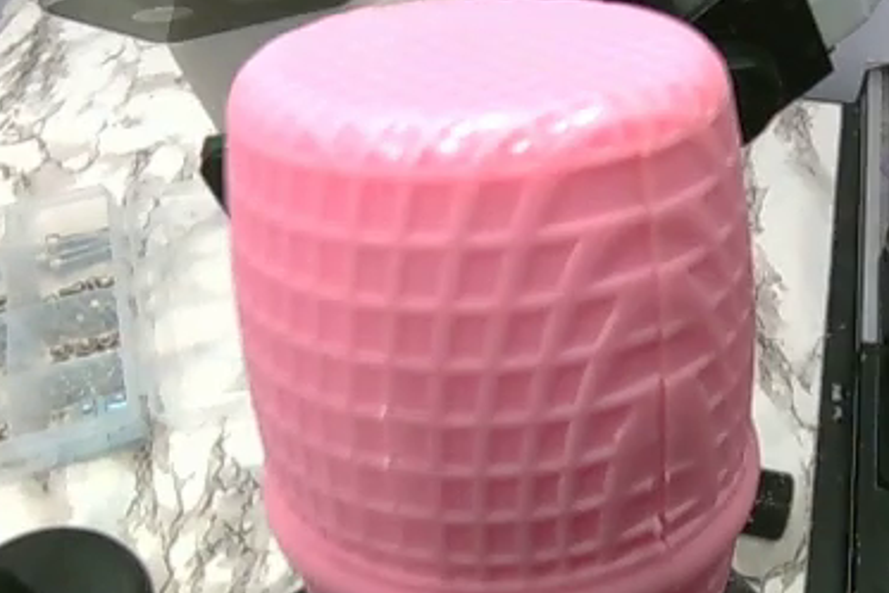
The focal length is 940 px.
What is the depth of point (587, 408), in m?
0.06
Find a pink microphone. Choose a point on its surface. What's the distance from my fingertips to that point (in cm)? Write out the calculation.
Where the fingertips would meet: at (540, 543), depth: about 14.9 cm
Pink microphone: at (492, 222), depth: about 5.7 cm
Forward = object depth - fingertip depth = 5.7 - 14.9 = -9.2 cm
Right of the fingertips: about 0.1 cm
Down from the fingertips: about -3.1 cm
Straight-line distance = sqrt(forward^2 + right^2 + down^2) = sqrt((-9.2)^2 + 0.1^2 + (-3.1)^2) = 9.7 cm
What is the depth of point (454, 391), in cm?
6.2
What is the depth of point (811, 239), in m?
0.67
